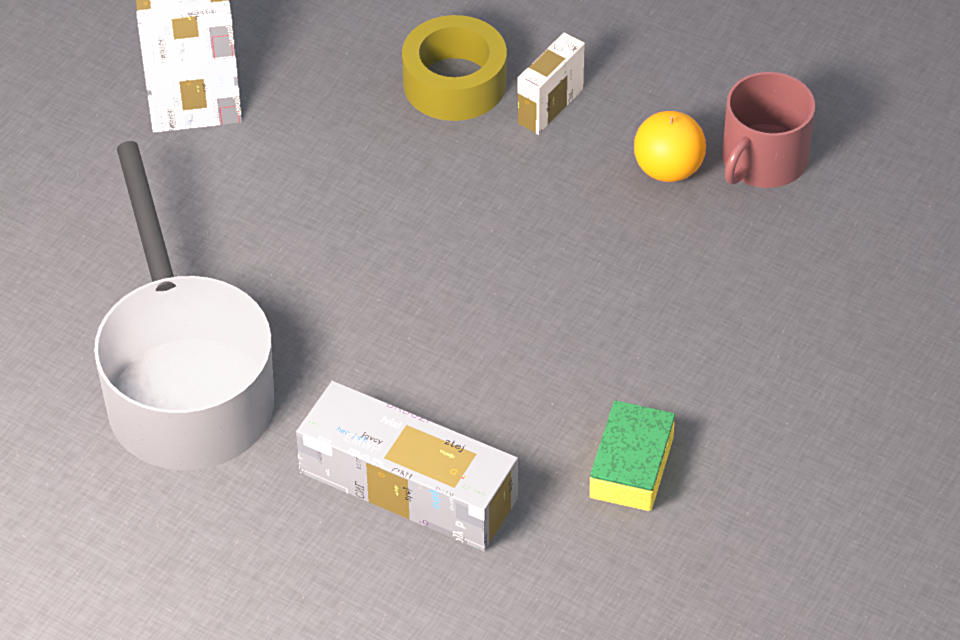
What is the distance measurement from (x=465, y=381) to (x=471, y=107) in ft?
1.183

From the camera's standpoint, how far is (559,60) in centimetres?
305.5

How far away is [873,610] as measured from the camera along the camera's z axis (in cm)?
269.5

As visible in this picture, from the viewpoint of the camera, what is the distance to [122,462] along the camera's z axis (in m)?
2.811

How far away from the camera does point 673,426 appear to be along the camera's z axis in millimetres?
2802

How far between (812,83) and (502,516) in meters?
0.675

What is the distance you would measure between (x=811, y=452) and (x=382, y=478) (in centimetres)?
42.4

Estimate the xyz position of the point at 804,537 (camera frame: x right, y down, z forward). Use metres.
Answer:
(0.309, 0.207, 2.749)

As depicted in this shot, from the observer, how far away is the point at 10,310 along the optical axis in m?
2.935

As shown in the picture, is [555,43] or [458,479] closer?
[458,479]

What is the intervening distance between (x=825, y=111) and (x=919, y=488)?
1.657 feet

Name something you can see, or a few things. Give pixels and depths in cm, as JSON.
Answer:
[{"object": "mug", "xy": [767, 130], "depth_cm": 308.2}]

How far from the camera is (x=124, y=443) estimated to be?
2.815 m

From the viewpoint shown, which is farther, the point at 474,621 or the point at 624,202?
the point at 624,202

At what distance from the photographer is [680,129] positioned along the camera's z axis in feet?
9.829

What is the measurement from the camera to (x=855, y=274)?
2.958 metres

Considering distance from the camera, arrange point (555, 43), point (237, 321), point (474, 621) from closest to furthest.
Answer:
1. point (474, 621)
2. point (237, 321)
3. point (555, 43)

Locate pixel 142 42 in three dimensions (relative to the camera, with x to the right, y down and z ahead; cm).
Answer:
(-35.0, -28.7, 298.7)
